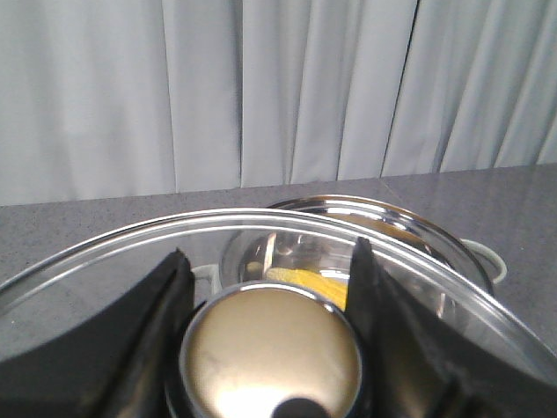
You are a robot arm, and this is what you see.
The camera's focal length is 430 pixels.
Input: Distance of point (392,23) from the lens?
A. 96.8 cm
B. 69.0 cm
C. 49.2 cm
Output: B.
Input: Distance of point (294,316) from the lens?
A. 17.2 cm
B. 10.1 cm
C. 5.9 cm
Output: B.
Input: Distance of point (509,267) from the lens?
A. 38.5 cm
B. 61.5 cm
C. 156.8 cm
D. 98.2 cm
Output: B.
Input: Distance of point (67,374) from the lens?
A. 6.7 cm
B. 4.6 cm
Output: A.
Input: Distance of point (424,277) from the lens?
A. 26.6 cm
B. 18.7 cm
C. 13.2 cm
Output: B.
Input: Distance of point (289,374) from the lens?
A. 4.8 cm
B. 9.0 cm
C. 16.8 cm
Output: B.
